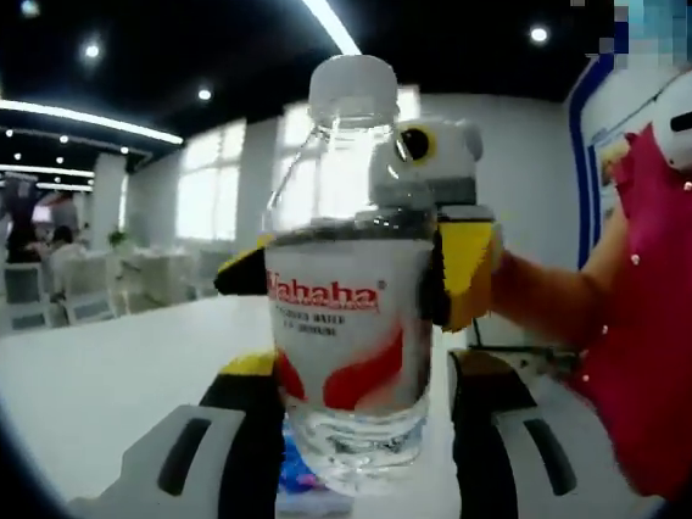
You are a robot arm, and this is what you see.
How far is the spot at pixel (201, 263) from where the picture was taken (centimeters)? 225.1 cm
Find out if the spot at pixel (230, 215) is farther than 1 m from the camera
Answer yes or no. Yes
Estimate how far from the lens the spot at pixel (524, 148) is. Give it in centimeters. 186.2 cm
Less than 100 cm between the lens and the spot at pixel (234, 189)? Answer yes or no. No
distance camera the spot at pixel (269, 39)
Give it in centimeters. 182.5 cm
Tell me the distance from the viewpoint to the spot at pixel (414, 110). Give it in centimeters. 226.8 cm
